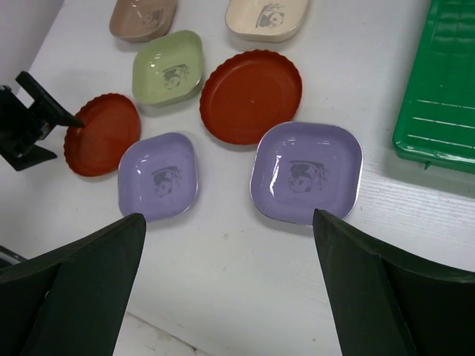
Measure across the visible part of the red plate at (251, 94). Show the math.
True size ≈ 17.3 cm
Edges: (205, 126), (294, 66)
Size in pixels = √((294 − 205)² + (126 − 66)²) = 107 px
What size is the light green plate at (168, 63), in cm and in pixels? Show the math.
True size ≈ 13.6 cm
Edges: (133, 68), (202, 68)
Size in pixels = 202 − 133 = 69 px
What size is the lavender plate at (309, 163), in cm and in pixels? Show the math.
True size ≈ 14.4 cm
Edges: (253, 165), (358, 181)
Size in pixels = √((358 − 253)² + (181 − 165)²) = 106 px
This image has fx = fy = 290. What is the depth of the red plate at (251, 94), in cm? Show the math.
Distance = focal length × true size / size in pixels = 290 × 17.3 / 107 = 46.9 cm
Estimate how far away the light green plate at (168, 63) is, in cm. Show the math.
Distance = focal length × true size / size in pixels = 290 × 13.6 / 69 = 57.2 cm
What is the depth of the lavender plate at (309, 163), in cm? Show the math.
Distance = focal length × true size / size in pixels = 290 × 14.4 / 106 = 39.4 cm
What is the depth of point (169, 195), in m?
0.487
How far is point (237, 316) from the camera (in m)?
0.405
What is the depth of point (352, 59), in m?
0.455
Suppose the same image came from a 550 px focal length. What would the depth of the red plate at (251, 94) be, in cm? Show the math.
Distance = focal length × true size / size in pixels = 550 × 17.3 / 107 = 88.9 cm
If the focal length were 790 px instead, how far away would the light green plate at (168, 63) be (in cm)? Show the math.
Distance = focal length × true size / size in pixels = 790 × 13.6 / 69 = 155.7 cm
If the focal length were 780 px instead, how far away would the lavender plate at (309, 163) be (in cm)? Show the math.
Distance = focal length × true size / size in pixels = 780 × 14.4 / 106 = 106.0 cm
